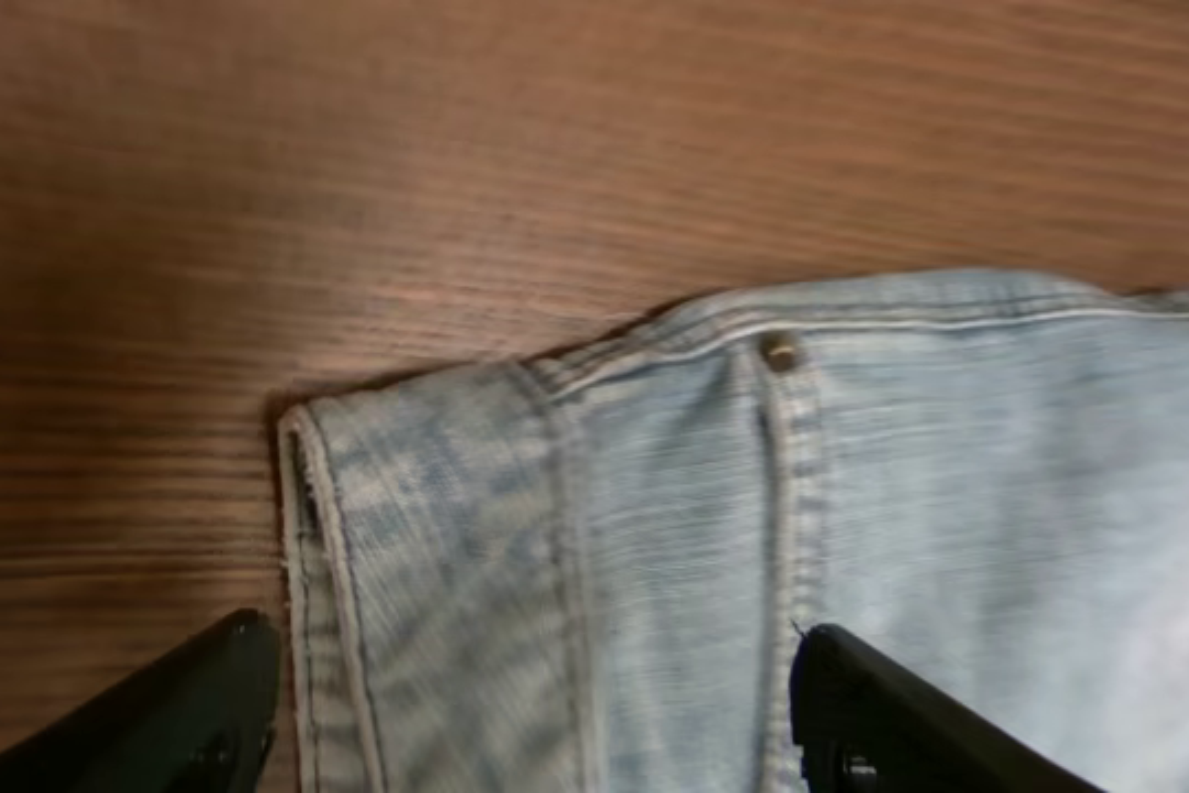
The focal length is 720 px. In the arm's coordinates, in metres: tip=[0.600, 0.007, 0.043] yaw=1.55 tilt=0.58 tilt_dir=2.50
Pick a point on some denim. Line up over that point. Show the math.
Denim: at (580, 518)
Going straight down, the gripper lands at: (462, 585)
Offset right in the image ≈ 0.023 m
Offset up in the image ≈ 0.010 m
Image right, in the arm's axes = (cos(yaw), sin(yaw)) = (cos(1.55), sin(1.55)) = (0.021, 1.000)
Image up, in the arm's axes = (-sin(yaw), cos(yaw)) = (-1.000, 0.021)
Move = offset right × image right + offset up × image up = 0.023 × (0.021, 1.000) + 0.010 × (-1.000, 0.021) = (-0.010, 0.023) m
Target = tip + move = (0.600, 0.007) + (-0.010, 0.023) = (0.590, 0.030) m
Distance to move = √((-0.010)² + 0.023²) = 0.025 m
Already lined up (within 0.02 m)? 0.025 ≥ 0.02, so no
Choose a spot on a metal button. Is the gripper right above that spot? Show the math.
Metal button: at (776, 344)
Going straight down, the gripper lands at: (462, 585)
Offset right in the image ≈ 0.066 m
Offset up in the image ≈ 0.046 m
Image right, in the arm's axes = (cos(yaw), sin(yaw)) = (cos(1.55), sin(1.55)) = (0.021, 1.000)
Image up, in the arm's axes = (-sin(yaw), cos(yaw)) = (-1.000, 0.021)
Move = offset right × image right + offset up × image up = 0.066 × (0.021, 1.000) + 0.046 × (-1.000, 0.021) = (-0.045, 0.067) m
Target = tip + move = (0.600, 0.007) + (-0.045, 0.067) = (0.555, 0.074) m
Distance to move = √((-0.045)² + 0.067²) = 0.081 m
Lined up (within 0.02 m)? 0.081 ≥ 0.02, so no
